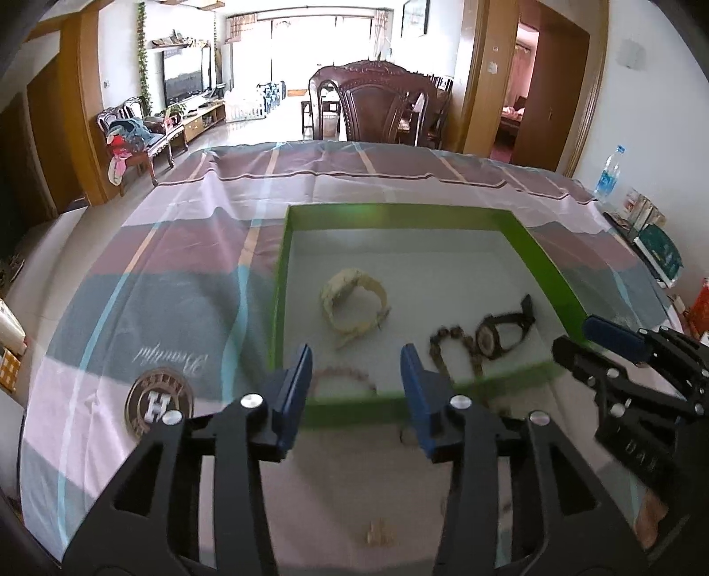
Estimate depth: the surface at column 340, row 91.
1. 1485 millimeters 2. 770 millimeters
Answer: 2
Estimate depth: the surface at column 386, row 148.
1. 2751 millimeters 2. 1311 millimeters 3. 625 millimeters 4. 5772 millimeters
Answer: 3
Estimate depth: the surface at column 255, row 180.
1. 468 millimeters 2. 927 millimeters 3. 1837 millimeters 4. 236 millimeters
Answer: 1
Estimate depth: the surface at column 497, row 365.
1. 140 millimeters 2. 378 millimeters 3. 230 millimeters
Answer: 3
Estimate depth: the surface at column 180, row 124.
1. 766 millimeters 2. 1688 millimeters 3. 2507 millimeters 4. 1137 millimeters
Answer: 3
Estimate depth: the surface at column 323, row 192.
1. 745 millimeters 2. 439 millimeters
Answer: 2
